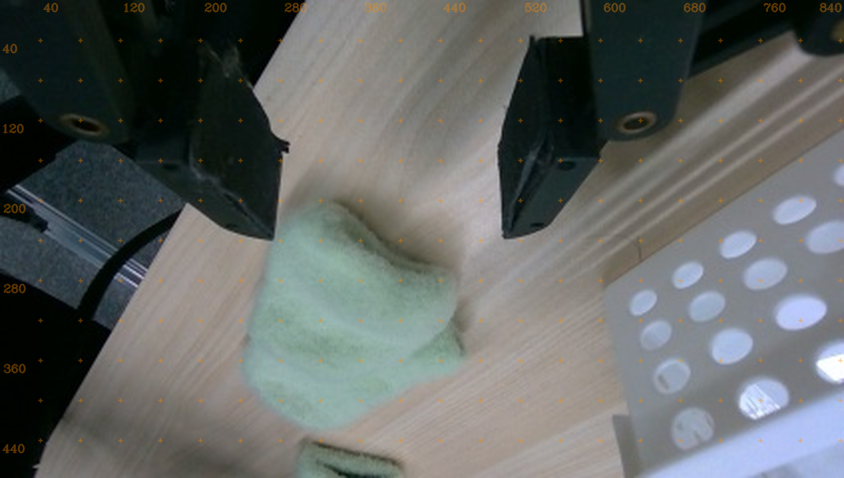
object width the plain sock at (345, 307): 7.9 cm
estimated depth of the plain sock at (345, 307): 15.0 cm
